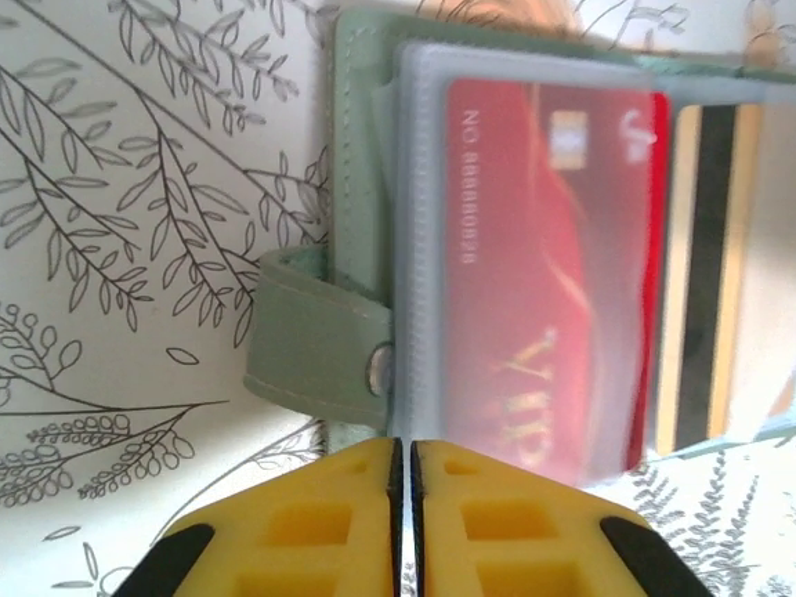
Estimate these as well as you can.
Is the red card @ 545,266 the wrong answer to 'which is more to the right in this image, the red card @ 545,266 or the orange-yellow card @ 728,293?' yes
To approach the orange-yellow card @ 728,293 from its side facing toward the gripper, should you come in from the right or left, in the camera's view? left
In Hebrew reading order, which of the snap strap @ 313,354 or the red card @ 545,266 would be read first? the red card
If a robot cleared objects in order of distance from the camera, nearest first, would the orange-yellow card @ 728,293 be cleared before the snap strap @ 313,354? no
